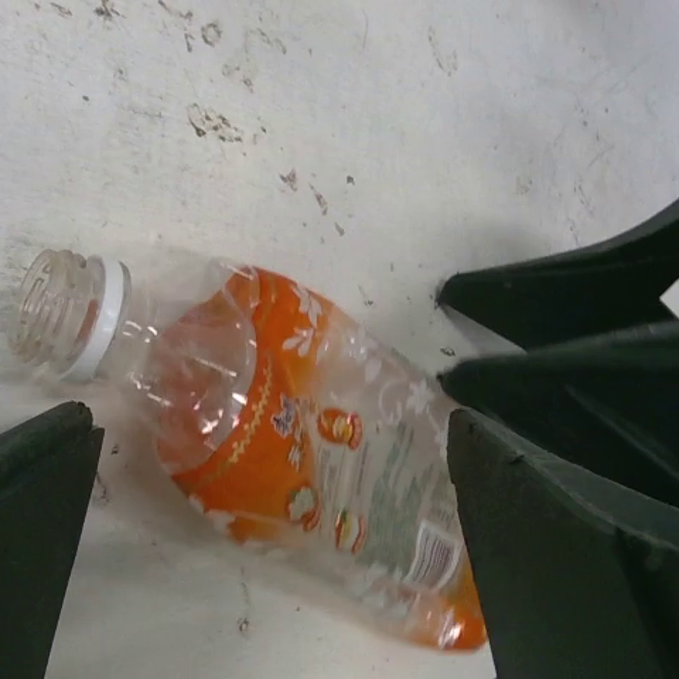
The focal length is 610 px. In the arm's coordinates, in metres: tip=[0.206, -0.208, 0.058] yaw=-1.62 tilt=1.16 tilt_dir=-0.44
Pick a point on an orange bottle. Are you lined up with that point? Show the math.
Orange bottle: at (294, 416)
Spot straight below the gripper: (268, 416)
Offset right in the image ≈ 0.008 m
Offset up in the image ≈ -0.001 m
Image right, in the arm's axes = (cos(yaw), sin(yaw)) = (cos(-1.62), sin(-1.62)) = (-0.049, -0.999)
Image up, in the arm's axes = (-sin(yaw), cos(yaw)) = (0.999, -0.049)
Move = offset right × image right + offset up × image up = 0.008 × (-0.049, -0.999) + (-0.001) × (0.999, -0.049) = (-0.001, -0.008) m
New position = tip + move = (0.206, -0.208) + (-0.001, -0.008) = (0.205, -0.216) m
Distance to move = √((-0.001)² + (-0.008)²) = 0.008 m
Lined up (within 0.02 m)? 0.008 < 0.02, so yes
